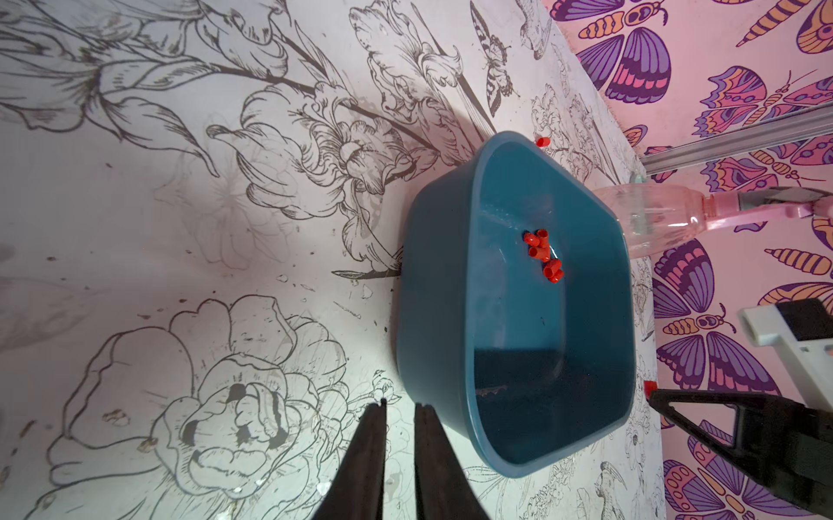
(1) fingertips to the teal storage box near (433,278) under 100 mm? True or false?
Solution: true
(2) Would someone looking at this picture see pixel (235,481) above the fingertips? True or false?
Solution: false
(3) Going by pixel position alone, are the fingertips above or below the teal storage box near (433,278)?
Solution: below
